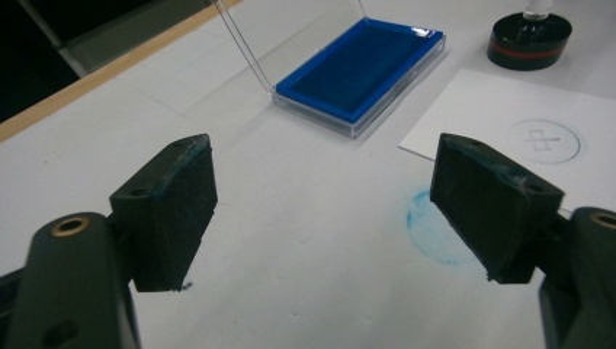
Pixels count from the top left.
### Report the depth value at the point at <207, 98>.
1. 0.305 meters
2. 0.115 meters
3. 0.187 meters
1.

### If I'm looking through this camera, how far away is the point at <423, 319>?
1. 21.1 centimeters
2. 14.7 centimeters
2.

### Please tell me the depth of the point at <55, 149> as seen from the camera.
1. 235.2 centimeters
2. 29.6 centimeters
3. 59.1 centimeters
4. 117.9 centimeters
2.

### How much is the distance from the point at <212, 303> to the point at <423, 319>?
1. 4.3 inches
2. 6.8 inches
1.

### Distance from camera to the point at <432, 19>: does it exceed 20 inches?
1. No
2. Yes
1.

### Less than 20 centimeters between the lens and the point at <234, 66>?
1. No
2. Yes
1.

